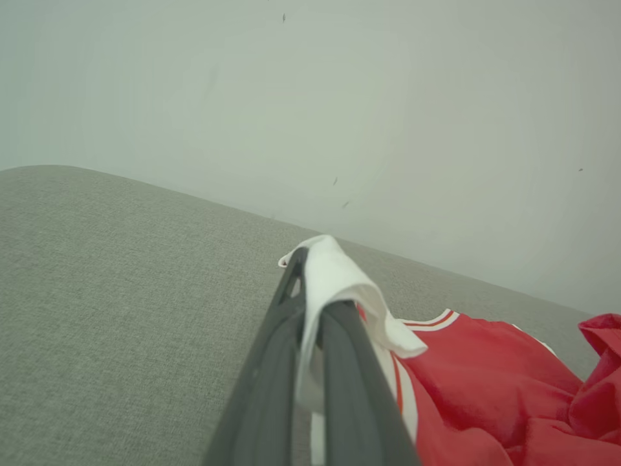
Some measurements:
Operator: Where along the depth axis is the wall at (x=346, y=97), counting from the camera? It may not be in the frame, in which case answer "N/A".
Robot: 48.9 cm.
